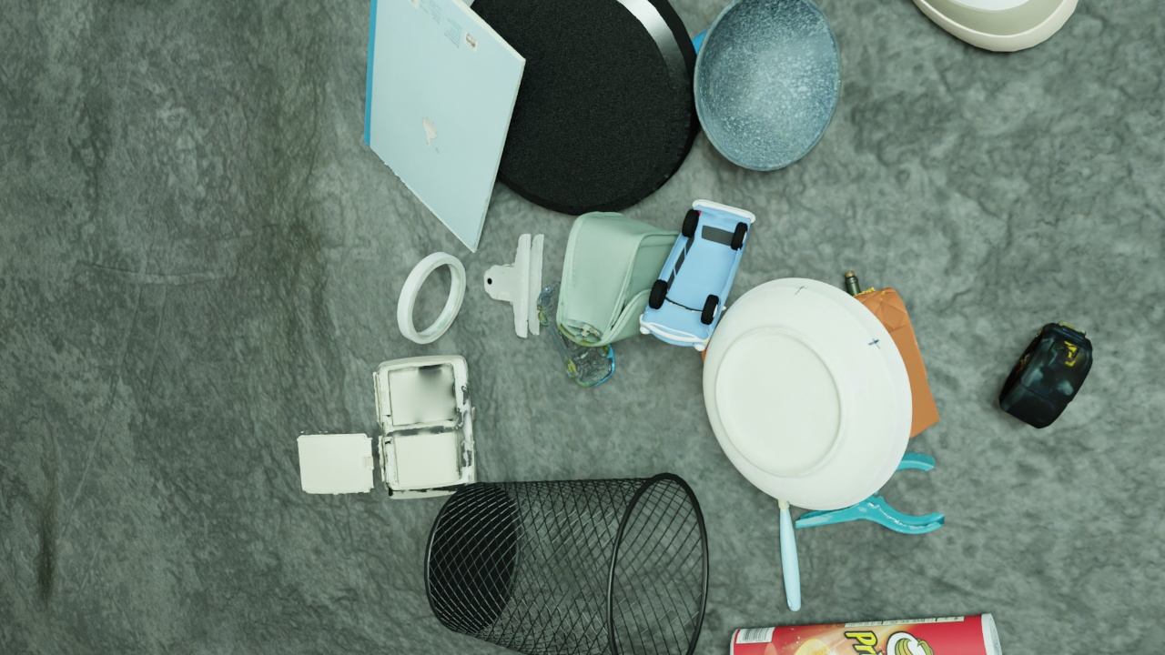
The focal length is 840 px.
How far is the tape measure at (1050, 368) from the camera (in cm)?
60.9
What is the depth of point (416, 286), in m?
0.821
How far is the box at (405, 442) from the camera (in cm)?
86.2
